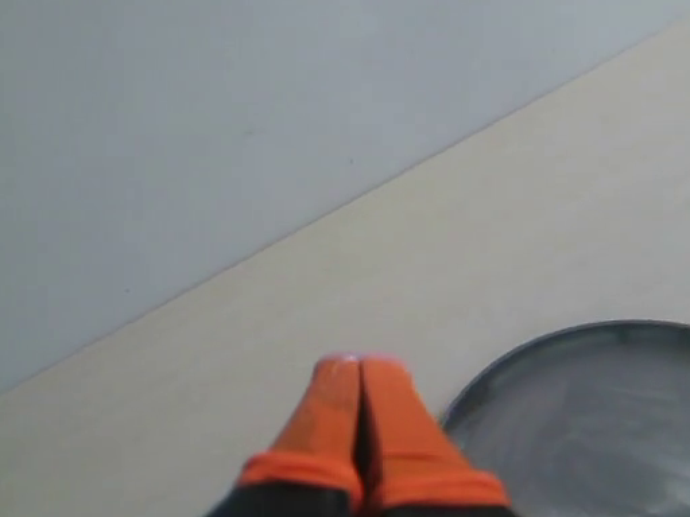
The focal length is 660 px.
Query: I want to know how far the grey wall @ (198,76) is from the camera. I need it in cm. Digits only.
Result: 55.7
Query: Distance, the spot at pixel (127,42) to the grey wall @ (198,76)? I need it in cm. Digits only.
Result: 6.1
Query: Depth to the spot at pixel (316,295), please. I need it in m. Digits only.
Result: 0.603
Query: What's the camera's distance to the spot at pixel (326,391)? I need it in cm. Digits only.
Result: 10.3
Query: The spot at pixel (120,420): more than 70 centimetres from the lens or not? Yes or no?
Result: no
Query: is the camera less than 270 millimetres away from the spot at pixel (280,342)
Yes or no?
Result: no
